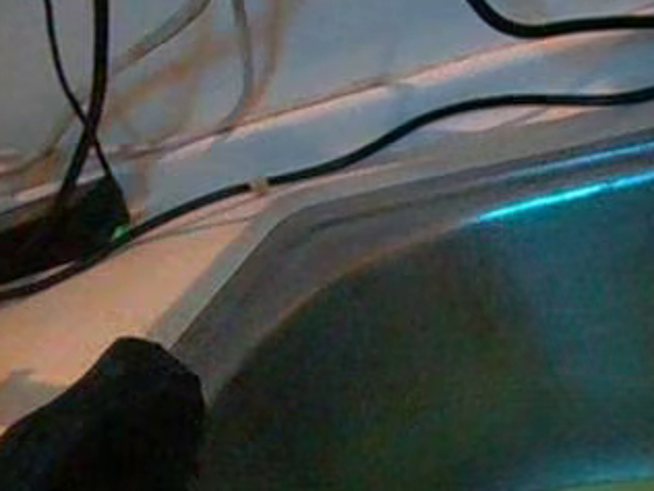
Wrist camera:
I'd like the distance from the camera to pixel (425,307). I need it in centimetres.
37.2 cm
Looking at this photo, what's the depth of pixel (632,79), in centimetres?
39.7 cm
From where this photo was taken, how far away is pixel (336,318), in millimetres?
362 mm
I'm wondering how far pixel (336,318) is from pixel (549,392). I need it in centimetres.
10.9 cm
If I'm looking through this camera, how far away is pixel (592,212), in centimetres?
34.5 cm
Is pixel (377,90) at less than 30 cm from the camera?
no
